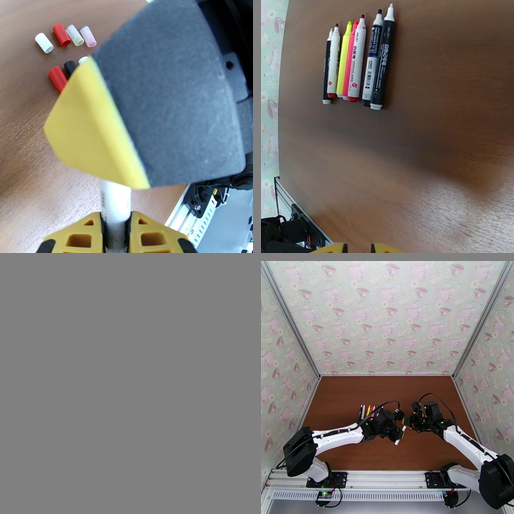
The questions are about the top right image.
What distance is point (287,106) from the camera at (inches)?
21.6
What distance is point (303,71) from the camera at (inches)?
17.8
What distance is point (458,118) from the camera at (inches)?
7.5
